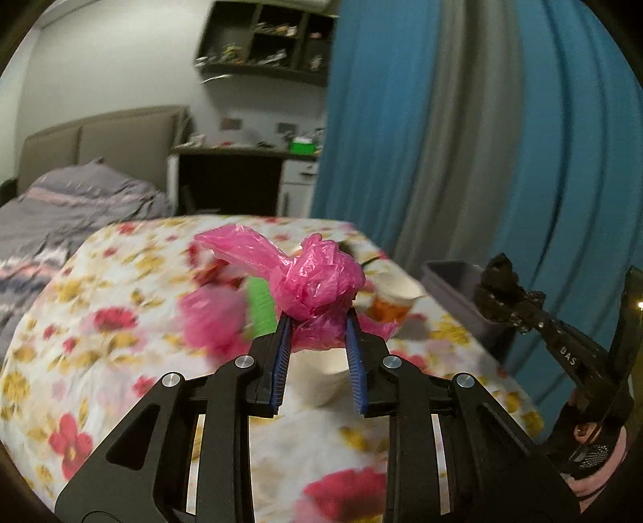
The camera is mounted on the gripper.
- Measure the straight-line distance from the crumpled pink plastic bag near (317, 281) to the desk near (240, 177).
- Around 1.656 m.
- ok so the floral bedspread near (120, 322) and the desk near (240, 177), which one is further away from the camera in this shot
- The desk.
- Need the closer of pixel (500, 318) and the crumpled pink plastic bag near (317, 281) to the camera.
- The crumpled pink plastic bag near (317, 281).
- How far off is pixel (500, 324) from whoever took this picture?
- Around 0.396 m.
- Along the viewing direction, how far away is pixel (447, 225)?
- Around 0.648 m.
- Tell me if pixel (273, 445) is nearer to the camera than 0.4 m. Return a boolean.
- True
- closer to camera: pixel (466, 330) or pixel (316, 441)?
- Pixel (316, 441).
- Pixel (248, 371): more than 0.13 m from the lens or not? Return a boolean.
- False
